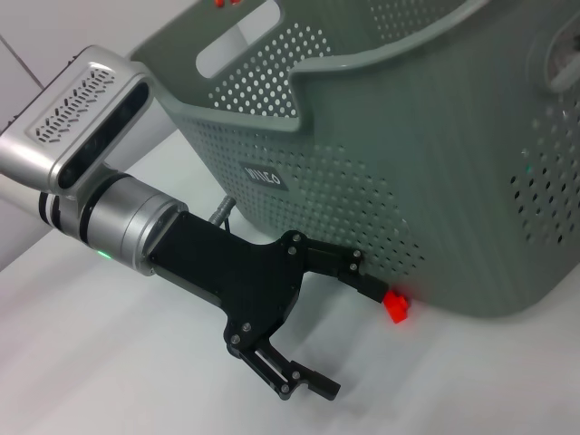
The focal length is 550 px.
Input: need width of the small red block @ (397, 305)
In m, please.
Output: 0.016 m.
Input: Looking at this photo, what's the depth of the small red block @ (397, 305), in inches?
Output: 14.7 in.
